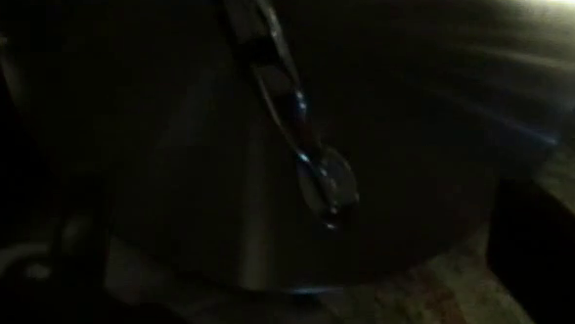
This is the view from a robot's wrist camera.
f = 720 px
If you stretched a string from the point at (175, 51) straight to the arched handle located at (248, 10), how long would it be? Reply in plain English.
Somewhere around 3.4 cm.
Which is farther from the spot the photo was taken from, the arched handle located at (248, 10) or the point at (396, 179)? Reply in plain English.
Probably the point at (396, 179).
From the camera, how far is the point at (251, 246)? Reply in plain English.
Around 23.6 cm.
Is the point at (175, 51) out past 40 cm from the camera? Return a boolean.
False
